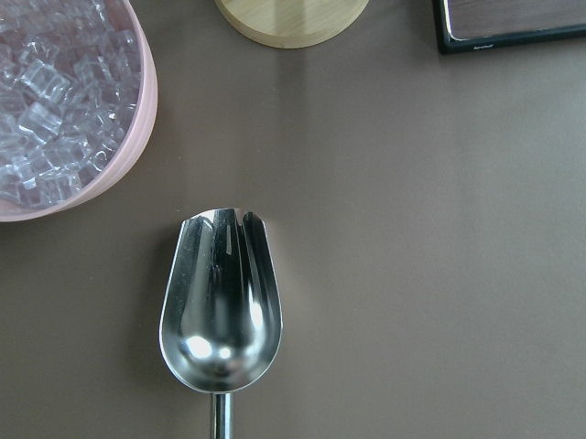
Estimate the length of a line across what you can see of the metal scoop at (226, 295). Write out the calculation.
Real size ≈ 14.9 cm
Edges: (208, 393), (242, 210)
Apparent size = sqrt((242 - 208)^2 + (393 - 210)^2) = 186 px
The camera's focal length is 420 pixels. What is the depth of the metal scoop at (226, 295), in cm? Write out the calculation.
Distance = focal length * real size / apparent size = 420 * 14.9 / 186 = 33.6 cm
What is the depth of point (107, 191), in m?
0.387
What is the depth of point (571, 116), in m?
0.357
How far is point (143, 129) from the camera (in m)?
0.309
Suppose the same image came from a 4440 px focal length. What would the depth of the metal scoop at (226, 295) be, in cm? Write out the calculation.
Distance = focal length * real size / apparent size = 4440 * 14.9 / 186 = 355.7 cm
